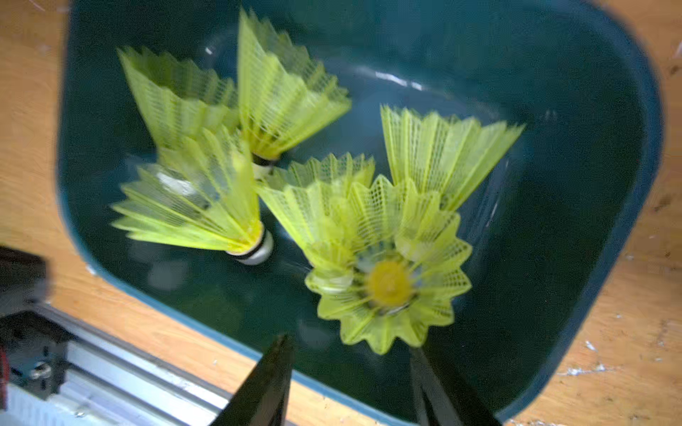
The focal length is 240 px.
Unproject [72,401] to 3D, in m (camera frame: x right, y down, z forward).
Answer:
(-0.267, 0.175, 0.236)

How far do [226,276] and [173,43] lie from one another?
0.135 m

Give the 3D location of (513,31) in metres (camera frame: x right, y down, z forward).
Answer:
(0.065, -0.064, 0.090)

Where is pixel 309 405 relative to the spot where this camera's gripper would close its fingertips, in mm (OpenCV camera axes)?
(-26, 89, 90)

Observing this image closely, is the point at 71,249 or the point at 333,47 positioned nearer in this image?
the point at 333,47

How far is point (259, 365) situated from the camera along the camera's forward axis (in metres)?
0.078

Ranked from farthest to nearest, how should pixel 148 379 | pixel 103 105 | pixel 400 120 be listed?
pixel 148 379 → pixel 103 105 → pixel 400 120

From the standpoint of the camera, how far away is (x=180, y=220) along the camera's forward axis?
120mm

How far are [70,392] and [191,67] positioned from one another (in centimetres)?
31.8

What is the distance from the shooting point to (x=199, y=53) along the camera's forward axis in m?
0.155

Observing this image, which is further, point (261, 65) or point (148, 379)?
point (148, 379)

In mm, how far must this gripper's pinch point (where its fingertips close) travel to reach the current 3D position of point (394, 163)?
77

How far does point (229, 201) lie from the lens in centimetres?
12.1

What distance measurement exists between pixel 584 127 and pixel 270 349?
14.1cm

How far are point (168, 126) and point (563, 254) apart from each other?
19.2 cm

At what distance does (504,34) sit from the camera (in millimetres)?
94

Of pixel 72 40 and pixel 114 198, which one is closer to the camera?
pixel 72 40

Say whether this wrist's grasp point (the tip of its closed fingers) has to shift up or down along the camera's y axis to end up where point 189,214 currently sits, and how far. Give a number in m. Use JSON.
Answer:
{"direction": "up", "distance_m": 0.049}

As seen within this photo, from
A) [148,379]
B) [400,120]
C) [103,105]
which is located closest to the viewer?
[400,120]

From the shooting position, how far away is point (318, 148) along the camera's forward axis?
0.157 metres

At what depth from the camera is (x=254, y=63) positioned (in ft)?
0.388

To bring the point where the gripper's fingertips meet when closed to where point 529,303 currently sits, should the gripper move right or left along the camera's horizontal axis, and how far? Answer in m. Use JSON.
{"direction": "right", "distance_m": 0.080}

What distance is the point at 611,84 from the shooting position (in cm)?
7.8

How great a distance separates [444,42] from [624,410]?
22.4cm

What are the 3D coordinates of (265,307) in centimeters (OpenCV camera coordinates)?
(-4.6, 5.4, 14.2)

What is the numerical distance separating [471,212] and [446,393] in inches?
4.09

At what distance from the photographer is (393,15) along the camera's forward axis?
0.347 ft
